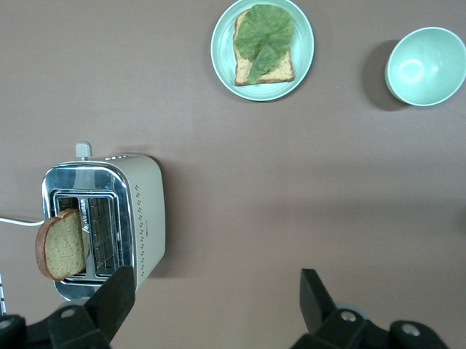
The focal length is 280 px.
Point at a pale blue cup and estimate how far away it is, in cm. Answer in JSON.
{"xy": [426, 65], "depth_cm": 53.5}
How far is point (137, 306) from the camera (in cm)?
67.8
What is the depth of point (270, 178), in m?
0.604
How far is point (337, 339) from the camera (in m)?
0.091
